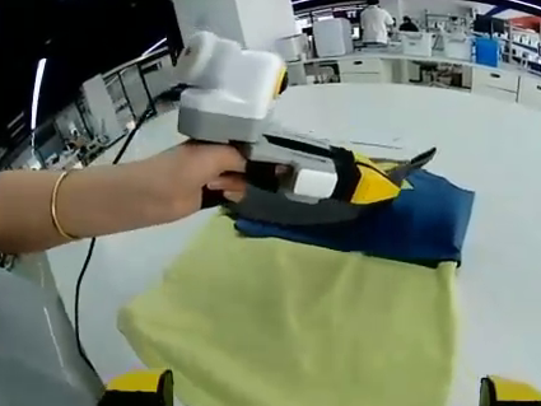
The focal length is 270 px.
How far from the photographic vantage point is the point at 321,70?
3.23m

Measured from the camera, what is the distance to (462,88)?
10.533 feet

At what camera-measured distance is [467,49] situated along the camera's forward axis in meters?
1.49

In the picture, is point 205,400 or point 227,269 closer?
point 205,400

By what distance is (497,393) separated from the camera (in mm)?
51

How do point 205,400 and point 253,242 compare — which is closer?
point 205,400

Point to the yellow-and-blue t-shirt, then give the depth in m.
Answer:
(322, 334), 0.211 m

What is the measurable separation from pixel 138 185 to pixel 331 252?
21.0 cm

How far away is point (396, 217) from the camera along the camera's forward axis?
300 mm

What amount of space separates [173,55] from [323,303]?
378.7cm

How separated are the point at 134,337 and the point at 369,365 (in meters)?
0.27

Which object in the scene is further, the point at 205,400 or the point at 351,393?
the point at 205,400

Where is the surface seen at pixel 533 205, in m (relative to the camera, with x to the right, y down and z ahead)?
(0.371, -0.019, 0.247)

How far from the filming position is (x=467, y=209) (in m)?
0.27

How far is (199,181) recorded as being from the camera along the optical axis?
186 mm

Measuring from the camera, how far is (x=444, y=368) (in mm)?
146

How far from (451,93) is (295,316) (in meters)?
0.92

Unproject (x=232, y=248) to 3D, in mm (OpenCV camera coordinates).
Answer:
(-50, 58, 341)
